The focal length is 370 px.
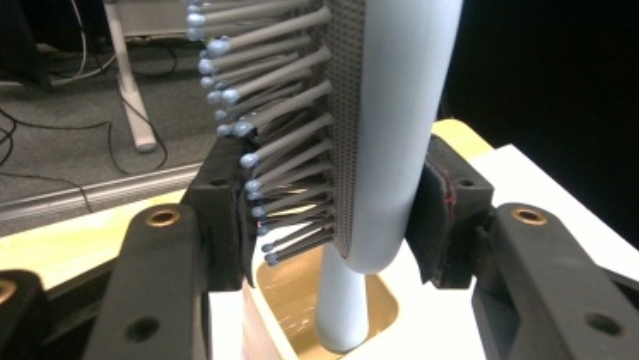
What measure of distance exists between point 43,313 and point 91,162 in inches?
54.65

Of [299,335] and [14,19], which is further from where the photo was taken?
[14,19]

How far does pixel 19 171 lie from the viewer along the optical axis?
1160 millimetres

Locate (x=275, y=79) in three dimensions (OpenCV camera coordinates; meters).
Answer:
(-0.009, -0.022, 0.079)

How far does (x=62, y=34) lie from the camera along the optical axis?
4.276 ft

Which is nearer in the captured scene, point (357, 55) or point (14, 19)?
point (357, 55)

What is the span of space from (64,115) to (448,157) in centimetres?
163.4

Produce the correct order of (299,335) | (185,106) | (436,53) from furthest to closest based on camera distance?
(185,106)
(299,335)
(436,53)

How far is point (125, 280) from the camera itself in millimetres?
60

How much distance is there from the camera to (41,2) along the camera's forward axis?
1199 mm

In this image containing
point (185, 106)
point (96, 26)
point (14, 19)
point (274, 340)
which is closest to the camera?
point (274, 340)

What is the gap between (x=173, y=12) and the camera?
1.416m

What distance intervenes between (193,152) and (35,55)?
1.947 feet

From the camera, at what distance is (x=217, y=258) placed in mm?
84

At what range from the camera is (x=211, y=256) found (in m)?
0.083

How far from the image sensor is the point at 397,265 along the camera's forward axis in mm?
363

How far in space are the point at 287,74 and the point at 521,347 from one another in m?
0.067

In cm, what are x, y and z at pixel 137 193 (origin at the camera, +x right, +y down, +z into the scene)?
(-58.8, 4.4, 117.5)

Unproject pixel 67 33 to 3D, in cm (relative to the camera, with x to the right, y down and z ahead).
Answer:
(-90.8, -53.0, 129.9)

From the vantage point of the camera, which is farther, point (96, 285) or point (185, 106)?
point (185, 106)

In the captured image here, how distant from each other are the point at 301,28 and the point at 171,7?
1.575 meters

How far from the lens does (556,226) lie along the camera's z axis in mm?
75

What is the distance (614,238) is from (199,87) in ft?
5.120
